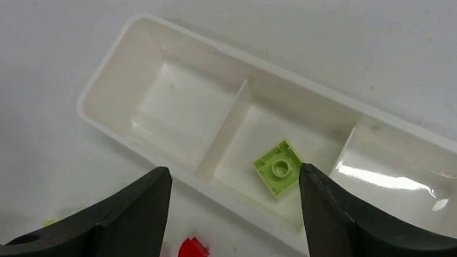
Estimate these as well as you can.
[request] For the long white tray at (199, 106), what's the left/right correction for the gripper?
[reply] Left 3.6 cm
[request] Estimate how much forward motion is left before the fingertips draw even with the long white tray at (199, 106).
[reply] 13.1 cm
